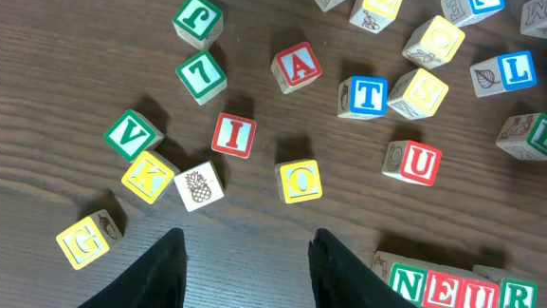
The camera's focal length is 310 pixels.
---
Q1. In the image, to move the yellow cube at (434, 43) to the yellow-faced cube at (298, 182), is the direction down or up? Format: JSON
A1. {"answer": "down"}

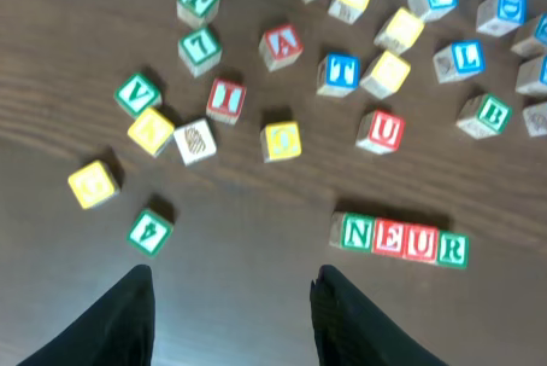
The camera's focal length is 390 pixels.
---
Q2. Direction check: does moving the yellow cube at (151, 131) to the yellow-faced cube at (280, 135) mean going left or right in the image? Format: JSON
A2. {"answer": "right"}

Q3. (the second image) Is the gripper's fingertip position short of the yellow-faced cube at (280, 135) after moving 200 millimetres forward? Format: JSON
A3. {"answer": true}

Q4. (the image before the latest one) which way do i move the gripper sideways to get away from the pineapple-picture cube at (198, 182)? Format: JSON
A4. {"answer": "right"}

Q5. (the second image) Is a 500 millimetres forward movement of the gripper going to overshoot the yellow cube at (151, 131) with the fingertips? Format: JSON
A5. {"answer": true}

